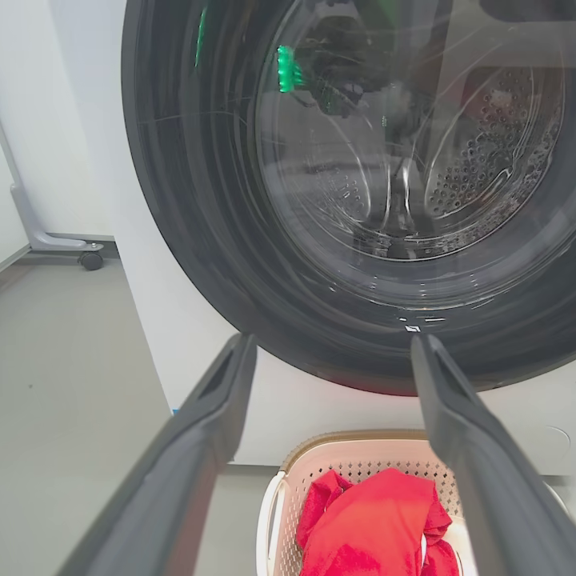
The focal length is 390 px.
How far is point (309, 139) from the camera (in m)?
0.329
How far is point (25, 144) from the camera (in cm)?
89.3
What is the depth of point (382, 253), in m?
0.392
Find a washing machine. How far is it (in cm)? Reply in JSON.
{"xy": [261, 102], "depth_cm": 30.9}
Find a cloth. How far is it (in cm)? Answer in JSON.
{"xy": [367, 521], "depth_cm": 39.1}
